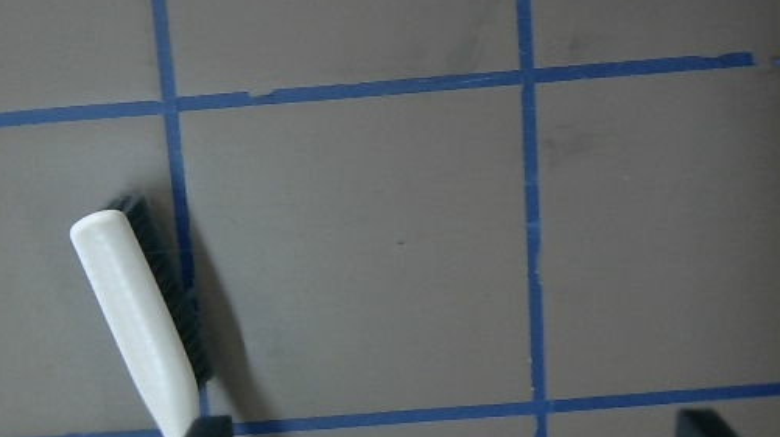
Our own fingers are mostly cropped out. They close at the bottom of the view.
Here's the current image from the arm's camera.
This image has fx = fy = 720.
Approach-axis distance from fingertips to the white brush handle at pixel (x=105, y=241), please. 0.288 m.
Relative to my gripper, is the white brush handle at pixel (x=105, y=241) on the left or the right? Left.
